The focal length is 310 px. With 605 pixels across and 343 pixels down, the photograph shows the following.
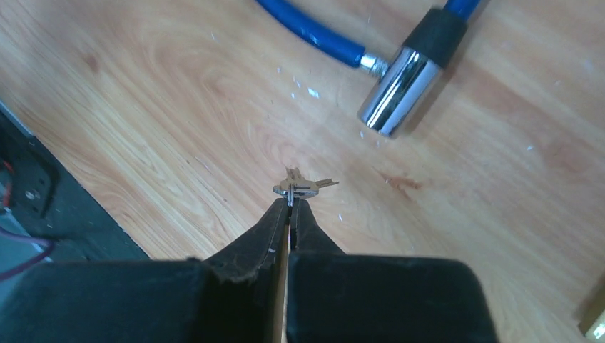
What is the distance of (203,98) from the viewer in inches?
8.53

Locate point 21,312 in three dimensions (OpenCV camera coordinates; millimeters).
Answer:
(-29, 15, 31)

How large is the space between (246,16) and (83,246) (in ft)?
0.948

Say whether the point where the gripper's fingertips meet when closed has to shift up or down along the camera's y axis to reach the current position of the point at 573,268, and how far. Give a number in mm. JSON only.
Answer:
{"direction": "down", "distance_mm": 31}

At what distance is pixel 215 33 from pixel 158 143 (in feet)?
0.324

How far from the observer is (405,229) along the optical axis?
0.180m

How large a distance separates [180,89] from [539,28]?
0.213 meters

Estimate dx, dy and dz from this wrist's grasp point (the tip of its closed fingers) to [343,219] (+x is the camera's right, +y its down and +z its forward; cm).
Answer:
(3.4, 1.4, 4.6)

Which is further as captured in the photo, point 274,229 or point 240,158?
point 240,158

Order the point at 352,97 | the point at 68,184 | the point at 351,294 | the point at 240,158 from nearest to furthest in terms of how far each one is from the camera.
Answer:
the point at 351,294 → the point at 352,97 → the point at 240,158 → the point at 68,184

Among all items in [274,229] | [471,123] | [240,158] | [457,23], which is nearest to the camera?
[274,229]

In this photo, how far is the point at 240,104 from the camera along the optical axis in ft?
0.675

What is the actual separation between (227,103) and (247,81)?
22 mm

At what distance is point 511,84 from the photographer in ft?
0.474

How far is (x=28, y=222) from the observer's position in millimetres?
344

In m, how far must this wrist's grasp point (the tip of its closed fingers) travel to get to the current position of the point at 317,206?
0.054

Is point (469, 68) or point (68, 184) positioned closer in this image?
point (469, 68)

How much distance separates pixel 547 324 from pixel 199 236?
232 millimetres

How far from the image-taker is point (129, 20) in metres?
0.227

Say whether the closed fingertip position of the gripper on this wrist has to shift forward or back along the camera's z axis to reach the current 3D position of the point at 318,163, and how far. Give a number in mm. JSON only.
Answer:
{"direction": "forward", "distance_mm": 44}

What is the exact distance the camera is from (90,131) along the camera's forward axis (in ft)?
0.895

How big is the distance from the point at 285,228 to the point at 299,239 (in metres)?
0.030

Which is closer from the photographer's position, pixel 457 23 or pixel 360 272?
pixel 360 272

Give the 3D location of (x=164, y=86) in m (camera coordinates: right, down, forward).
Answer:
(-0.101, -0.062, 0.228)

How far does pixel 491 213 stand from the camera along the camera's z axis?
0.160 meters

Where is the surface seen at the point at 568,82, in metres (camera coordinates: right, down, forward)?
(0.121, -0.039, 0.136)

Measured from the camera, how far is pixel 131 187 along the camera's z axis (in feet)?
0.881
